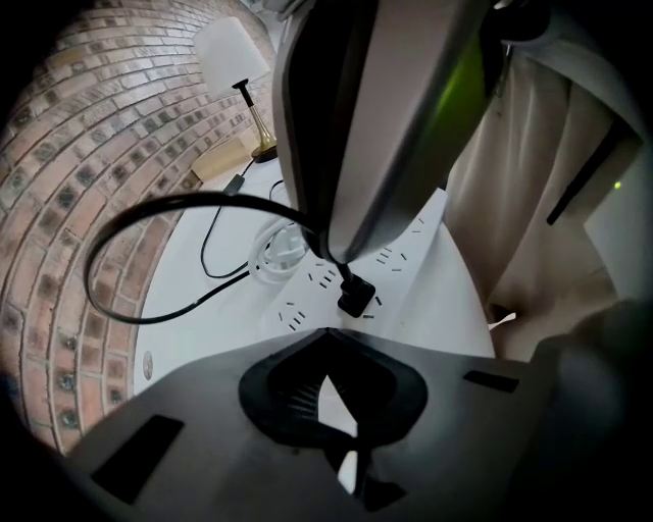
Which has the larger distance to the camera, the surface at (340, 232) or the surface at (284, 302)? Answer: That's the surface at (284, 302).
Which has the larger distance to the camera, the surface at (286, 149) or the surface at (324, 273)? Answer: That's the surface at (324, 273).
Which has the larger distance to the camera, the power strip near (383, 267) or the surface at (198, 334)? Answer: That's the surface at (198, 334).
